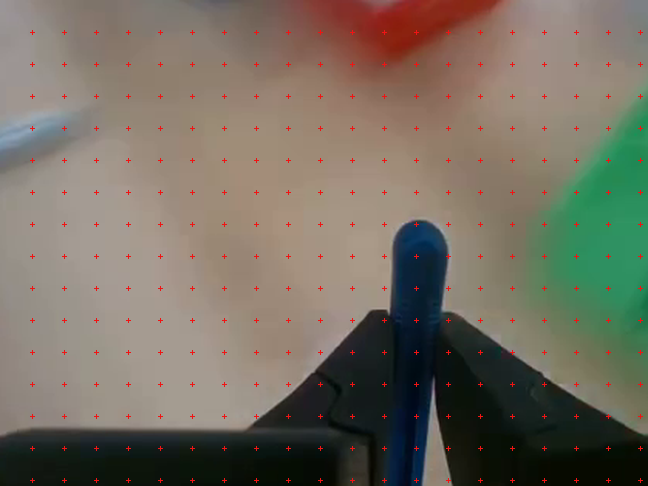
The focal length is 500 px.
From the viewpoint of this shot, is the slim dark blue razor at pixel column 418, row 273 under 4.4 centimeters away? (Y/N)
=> N.
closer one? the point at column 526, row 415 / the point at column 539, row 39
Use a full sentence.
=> Checking the point at column 526, row 415 against the point at column 539, row 39, the one with less depth is the point at column 526, row 415.
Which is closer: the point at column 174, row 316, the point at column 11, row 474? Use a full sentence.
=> From the camera's viewpoint, the closer of the point at column 174, row 316 and the point at column 11, row 474 is the point at column 11, row 474.
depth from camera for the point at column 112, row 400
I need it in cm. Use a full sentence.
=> The estimated depth of the point at column 112, row 400 from the camera is 22.7 centimeters.
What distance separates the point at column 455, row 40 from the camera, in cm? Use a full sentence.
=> Along the camera's viewing axis, the point at column 455, row 40 is 30.5 centimeters out.
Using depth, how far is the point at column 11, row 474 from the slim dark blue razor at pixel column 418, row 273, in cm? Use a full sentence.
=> The point at column 11, row 474 and the slim dark blue razor at pixel column 418, row 273 sit about 6.9 centimeters from each other.
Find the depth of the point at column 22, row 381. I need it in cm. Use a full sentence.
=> In camera coordinates, the point at column 22, row 381 has a depth of 23.1 centimeters.
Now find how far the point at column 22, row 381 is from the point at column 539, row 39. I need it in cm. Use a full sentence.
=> The point at column 539, row 39 and the point at column 22, row 381 sit about 33.5 centimeters from each other.
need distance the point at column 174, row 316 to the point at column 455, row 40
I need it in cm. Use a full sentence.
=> Taking depth into account, the point at column 174, row 316 and the point at column 455, row 40 are 22.8 centimeters apart.
